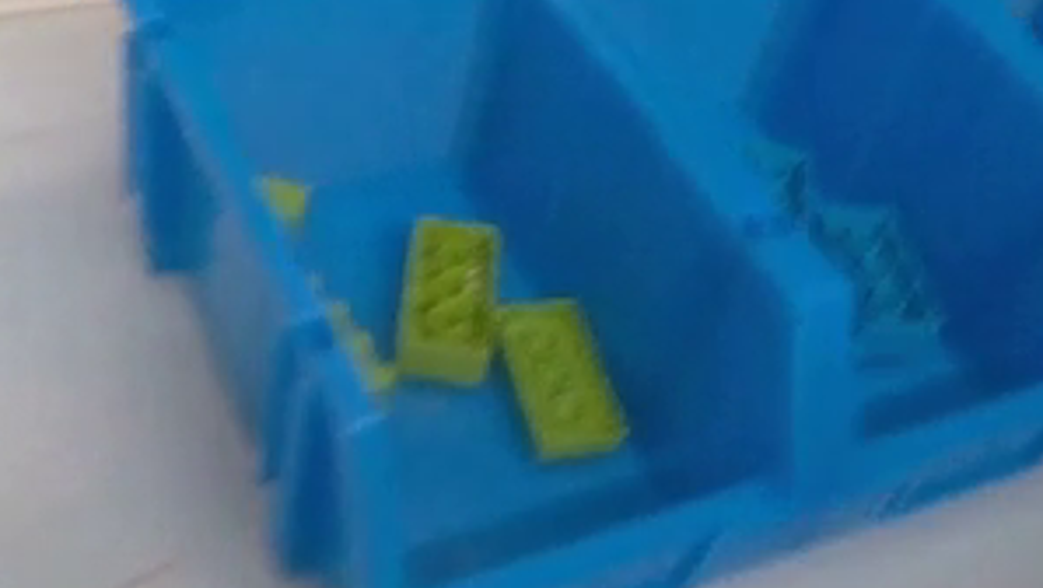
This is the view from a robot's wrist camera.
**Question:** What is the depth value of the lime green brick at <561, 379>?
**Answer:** 19.3 in.

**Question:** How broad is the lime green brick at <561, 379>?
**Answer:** 1.3 in.

